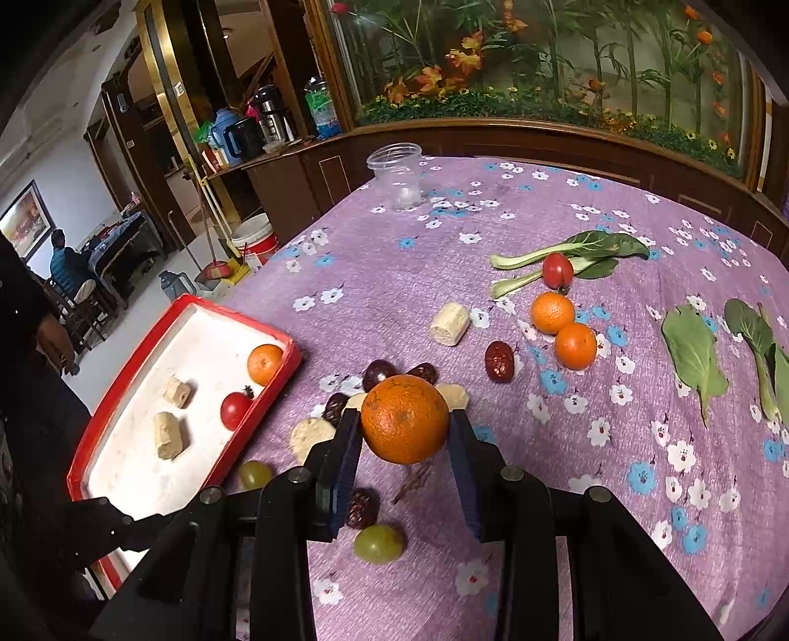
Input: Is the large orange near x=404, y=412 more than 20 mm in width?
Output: yes
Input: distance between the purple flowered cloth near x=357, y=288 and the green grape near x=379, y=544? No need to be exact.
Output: approx. 235 mm
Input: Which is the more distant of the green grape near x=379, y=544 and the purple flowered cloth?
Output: the purple flowered cloth
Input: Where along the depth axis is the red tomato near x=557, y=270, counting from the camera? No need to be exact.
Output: approx. 242 mm
